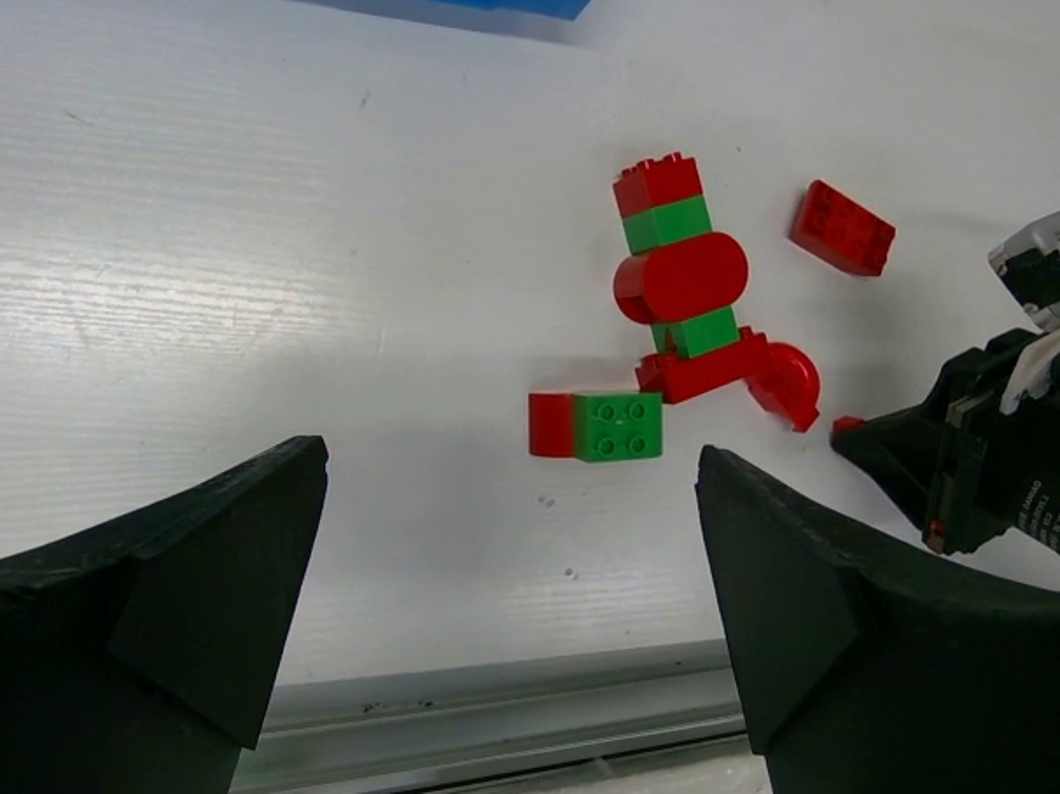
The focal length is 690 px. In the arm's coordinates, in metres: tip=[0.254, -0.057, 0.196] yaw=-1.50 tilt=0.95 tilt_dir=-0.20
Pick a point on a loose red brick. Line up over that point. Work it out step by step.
Loose red brick: at (840, 229)
Spot straight below the gripper: (384, 419)
Gap right in the image ≈ 0.250 m
Gap up in the image ≈ 0.107 m
Image right, in the arm's axes = (cos(yaw), sin(yaw)) = (cos(-1.50), sin(-1.50)) = (0.071, -0.997)
Image up, in the arm's axes = (-sin(yaw), cos(yaw)) = (0.997, 0.071)
Move = gap right × image right + gap up × image up = 0.250 × (0.071, -0.997) + 0.107 × (0.997, 0.071) = (0.124, -0.242) m
Target = tip + move = (0.254, -0.057) + (0.124, -0.242) = (0.378, -0.299) m
Length of the move = √(0.124² + (-0.242)²) = 0.272 m
Lined up already (within 0.02 m)? 0.272 ≥ 0.02, so no
